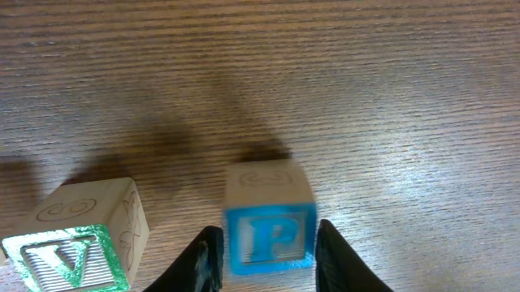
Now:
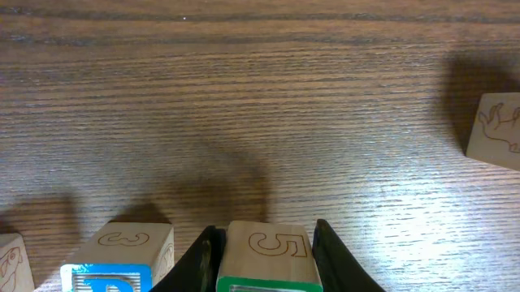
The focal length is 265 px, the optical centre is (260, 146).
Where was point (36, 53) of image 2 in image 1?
out of view
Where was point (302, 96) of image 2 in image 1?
[438, 15]
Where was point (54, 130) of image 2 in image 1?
[166, 59]
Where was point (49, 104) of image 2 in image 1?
[160, 25]
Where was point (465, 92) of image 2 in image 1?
out of view
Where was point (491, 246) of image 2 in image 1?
out of view
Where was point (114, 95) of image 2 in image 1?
[236, 13]
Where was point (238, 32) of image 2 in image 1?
out of view
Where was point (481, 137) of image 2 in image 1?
out of view
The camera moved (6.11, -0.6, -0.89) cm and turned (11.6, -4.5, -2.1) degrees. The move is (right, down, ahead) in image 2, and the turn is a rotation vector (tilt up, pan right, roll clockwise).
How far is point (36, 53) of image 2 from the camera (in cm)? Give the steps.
Same point in image 1: out of view, so can't triangulate
Depth ≈ 10.4 cm
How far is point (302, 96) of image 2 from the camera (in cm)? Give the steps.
Same point in image 1: (438, 15)
Lens distortion: small
Corrected for the turn = (438, 15) rotated by (-11.6, 4.5, 2.1) degrees = (459, 78)
Parallax in x = 459 - 302 = 157 px
Pixels from centre = 459 - 260 = 199 px
Depth = (focal length · move right - pixels from centre · move ahead) / parallax = (265 · 6.11 - 199 · (-0.89)) / 157 = (1619.15 - (-177.11)) / 157 = 1796.26 / 157 = 11.4 cm
